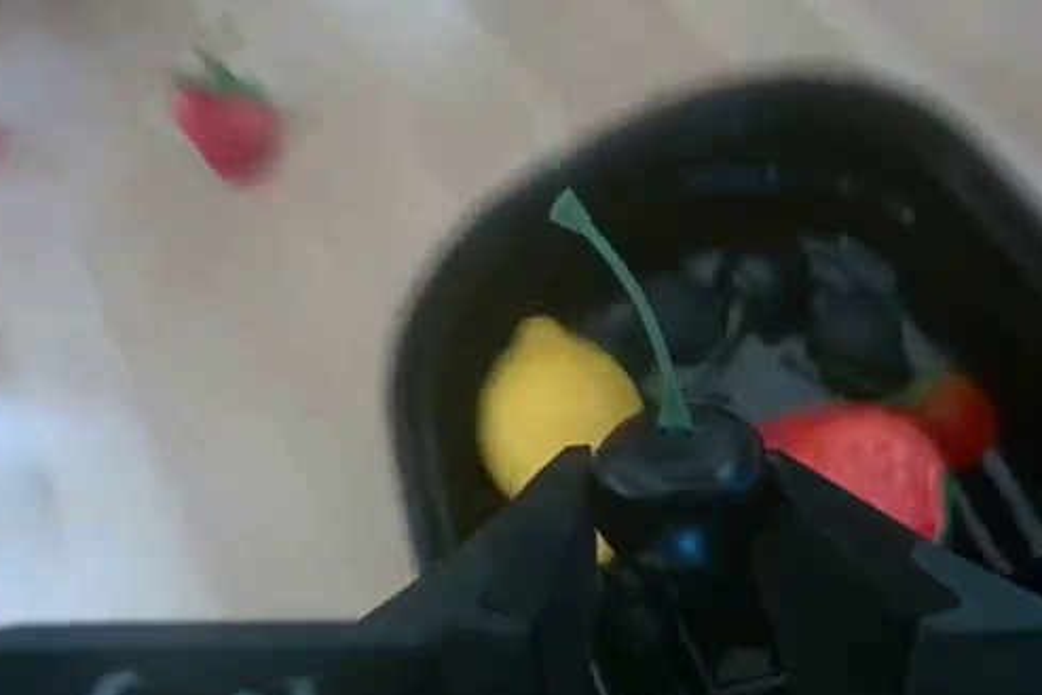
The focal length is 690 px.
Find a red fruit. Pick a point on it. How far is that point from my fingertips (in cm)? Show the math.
Where the fingertips would meet: pixel (677, 496), depth ~ 10.9 cm
Red fruit: pixel (952, 410), depth ~ 16.7 cm
Forward = object depth - fingertip depth = 16.7 - 10.9 = 5.8 cm
Right of the fingertips ~ 7.3 cm
Down from the fingertips ~ -1.1 cm
Distance = sqrt(forward**2 + right**2 + down**2) = sqrt(5.8**2 + 7.3**2 + (-1.1)**2) = 9.4 cm
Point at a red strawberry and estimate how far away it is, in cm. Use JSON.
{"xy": [227, 117], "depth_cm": 25.6}
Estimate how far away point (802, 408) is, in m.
0.183
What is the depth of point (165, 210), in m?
0.280
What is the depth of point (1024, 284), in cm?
14.7
